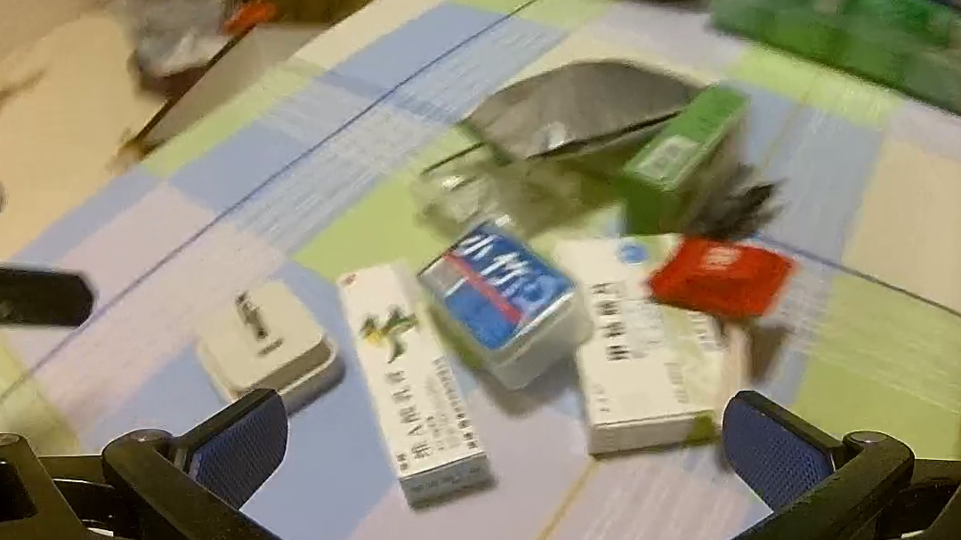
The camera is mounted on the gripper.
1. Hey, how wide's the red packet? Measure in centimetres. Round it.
~4 cm.
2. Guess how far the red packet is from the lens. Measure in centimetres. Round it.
~31 cm.
